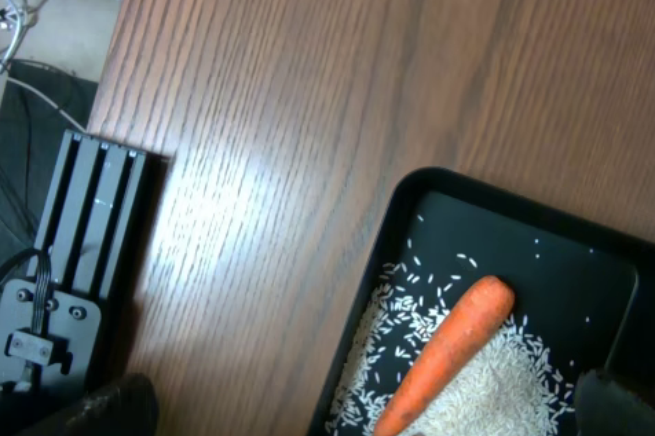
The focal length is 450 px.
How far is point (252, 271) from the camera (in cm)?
31.3
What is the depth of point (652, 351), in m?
0.271
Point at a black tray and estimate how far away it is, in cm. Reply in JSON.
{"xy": [603, 285], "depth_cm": 29.8}
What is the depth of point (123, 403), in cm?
8.3
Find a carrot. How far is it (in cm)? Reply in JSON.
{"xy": [465, 332], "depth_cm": 28.0}
